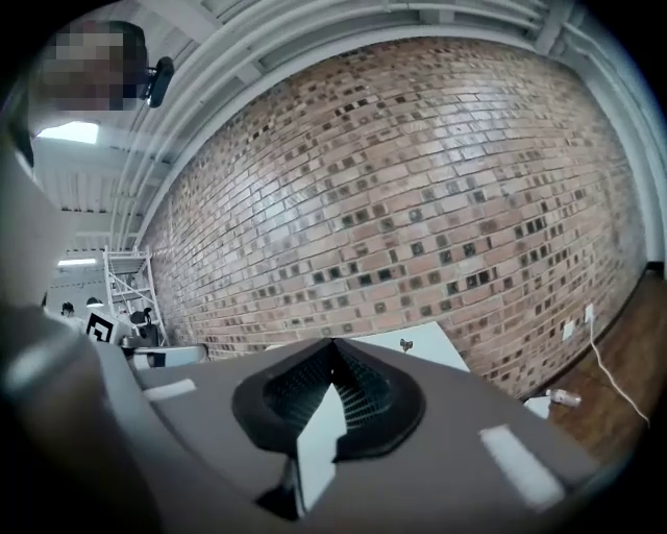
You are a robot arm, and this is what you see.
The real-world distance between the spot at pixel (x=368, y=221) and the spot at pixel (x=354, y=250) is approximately 124 millimetres.
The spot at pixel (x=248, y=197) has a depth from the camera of 753 millimetres.
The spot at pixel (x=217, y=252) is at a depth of 852 millimetres.
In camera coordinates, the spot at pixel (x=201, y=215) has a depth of 898 millimetres.
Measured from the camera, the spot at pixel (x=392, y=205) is 555 millimetres away.
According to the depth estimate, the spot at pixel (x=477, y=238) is 465 millimetres from the camera.
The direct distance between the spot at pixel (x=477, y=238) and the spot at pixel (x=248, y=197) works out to 1070 millimetres.
